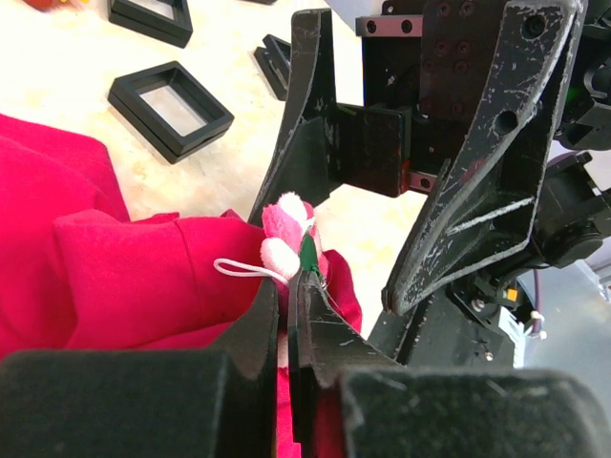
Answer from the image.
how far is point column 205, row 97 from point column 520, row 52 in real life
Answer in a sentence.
They're about 25.4 centimetres apart.
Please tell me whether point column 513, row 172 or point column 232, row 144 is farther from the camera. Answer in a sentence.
Point column 232, row 144 is deeper.
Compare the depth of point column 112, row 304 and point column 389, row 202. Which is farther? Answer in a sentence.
The more distant is point column 389, row 202.
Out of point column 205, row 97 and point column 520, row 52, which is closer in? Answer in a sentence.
Point column 520, row 52 is in front.
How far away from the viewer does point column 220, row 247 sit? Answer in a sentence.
It's 16.2 centimetres away.
